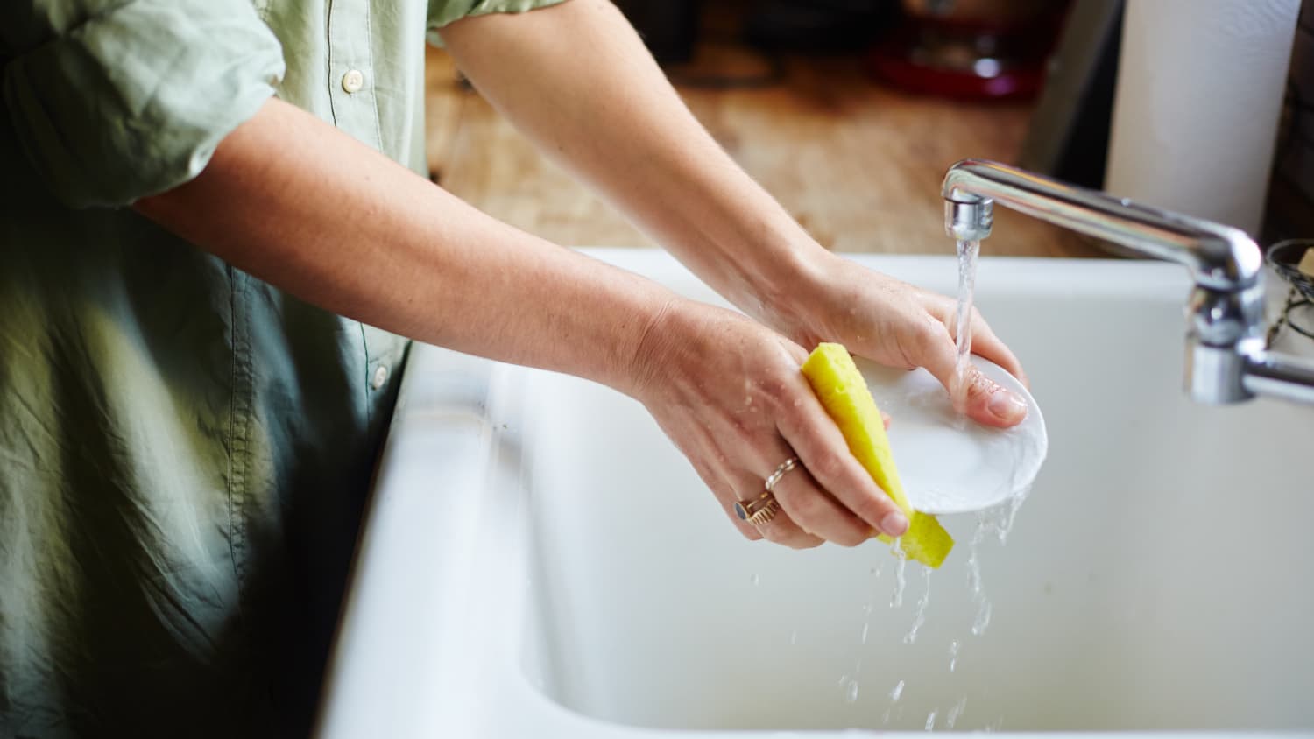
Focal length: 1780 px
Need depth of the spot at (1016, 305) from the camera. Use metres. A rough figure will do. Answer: The camera sees the spot at (1016, 305) at a depth of 1.10 metres.
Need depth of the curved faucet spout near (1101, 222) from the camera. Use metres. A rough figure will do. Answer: The camera sees the curved faucet spout near (1101, 222) at a depth of 0.68 metres.
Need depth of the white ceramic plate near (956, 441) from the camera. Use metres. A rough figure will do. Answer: The camera sees the white ceramic plate near (956, 441) at a depth of 0.87 metres.
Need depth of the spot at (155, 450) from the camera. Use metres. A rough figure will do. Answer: The camera sees the spot at (155, 450) at a depth of 0.81 metres.
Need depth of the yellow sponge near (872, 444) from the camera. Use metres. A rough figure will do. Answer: The camera sees the yellow sponge near (872, 444) at a depth of 0.79 metres.
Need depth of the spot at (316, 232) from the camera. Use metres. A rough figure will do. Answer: The camera sees the spot at (316, 232) at a depth of 0.74 metres.
